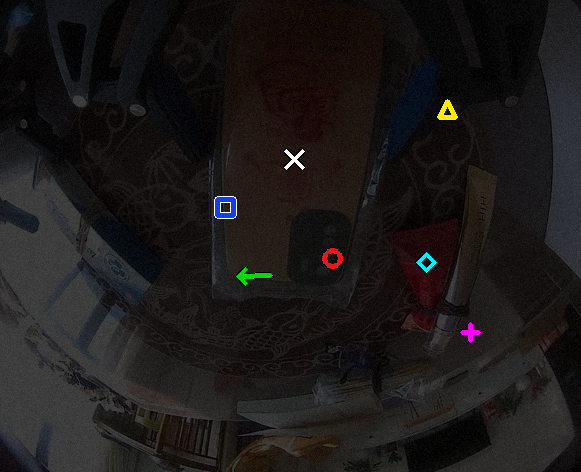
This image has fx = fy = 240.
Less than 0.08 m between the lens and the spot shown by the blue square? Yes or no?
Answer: no
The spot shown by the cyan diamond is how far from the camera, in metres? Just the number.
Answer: 0.135
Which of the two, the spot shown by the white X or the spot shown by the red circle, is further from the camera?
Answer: spot shown by the red circle
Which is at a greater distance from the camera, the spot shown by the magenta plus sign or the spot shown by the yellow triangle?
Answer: spot shown by the magenta plus sign
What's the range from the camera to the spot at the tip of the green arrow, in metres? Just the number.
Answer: 0.136
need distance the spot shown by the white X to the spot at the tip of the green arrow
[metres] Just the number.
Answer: 0.075
